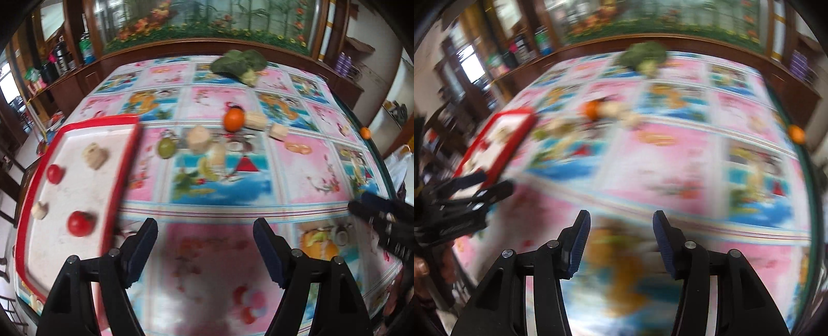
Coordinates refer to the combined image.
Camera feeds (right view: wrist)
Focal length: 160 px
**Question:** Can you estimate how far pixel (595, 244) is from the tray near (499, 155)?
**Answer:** 22.1 cm

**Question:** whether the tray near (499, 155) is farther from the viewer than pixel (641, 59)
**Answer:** no

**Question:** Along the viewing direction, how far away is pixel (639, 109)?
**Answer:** 24.9 cm

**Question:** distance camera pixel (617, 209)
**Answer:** 16.5 cm

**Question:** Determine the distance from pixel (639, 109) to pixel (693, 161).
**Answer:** 12.8 cm

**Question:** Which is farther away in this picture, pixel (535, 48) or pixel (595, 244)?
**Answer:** pixel (535, 48)

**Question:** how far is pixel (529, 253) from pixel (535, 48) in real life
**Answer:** 171.8 cm

